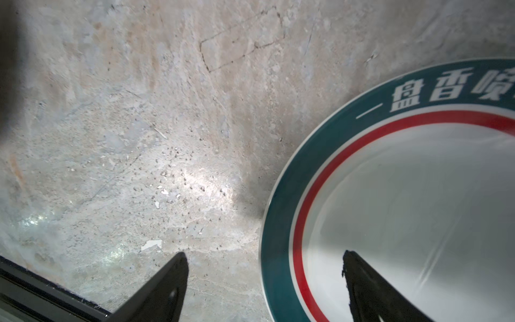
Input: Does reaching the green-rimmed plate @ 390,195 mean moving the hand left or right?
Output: right
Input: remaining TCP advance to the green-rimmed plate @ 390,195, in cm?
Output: 3.1 cm
